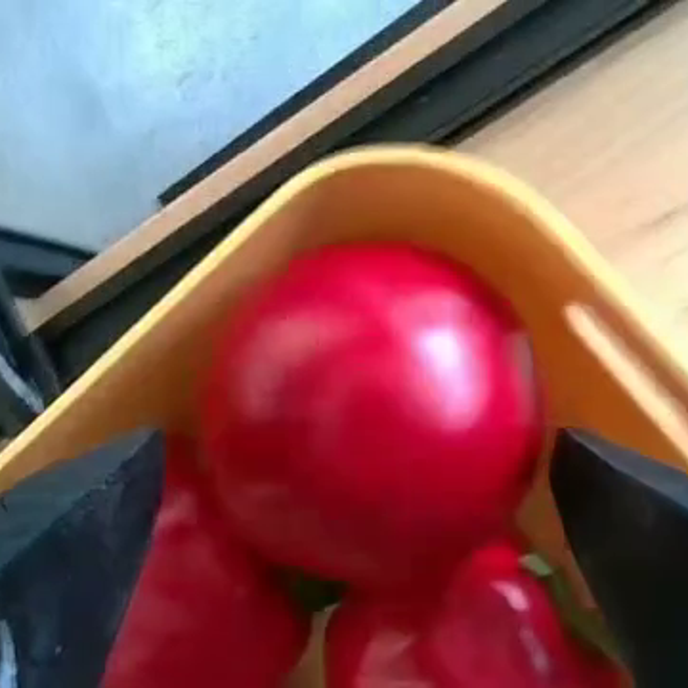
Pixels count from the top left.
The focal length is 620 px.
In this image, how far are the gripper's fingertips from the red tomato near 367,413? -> The fingertips are 11 mm from the red tomato near 367,413.
